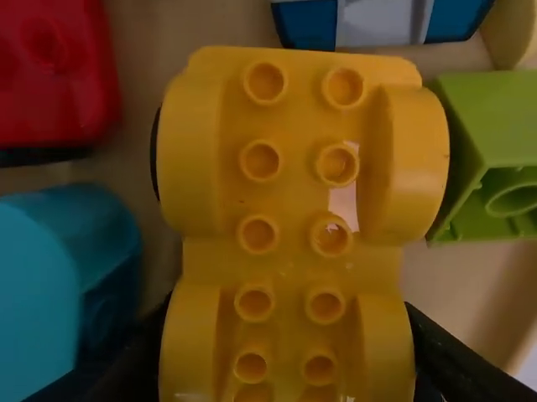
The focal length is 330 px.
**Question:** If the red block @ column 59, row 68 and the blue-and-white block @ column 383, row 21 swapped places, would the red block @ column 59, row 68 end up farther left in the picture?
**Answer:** no

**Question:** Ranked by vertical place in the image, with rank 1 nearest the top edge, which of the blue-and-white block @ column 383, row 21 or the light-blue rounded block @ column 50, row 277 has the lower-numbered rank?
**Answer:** the blue-and-white block

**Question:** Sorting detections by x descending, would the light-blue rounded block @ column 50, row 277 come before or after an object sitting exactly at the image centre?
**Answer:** after

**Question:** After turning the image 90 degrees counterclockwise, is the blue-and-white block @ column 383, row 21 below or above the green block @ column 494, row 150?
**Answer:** below

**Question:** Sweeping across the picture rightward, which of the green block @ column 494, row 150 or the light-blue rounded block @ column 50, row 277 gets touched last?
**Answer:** the green block

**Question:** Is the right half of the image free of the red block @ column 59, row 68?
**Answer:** yes

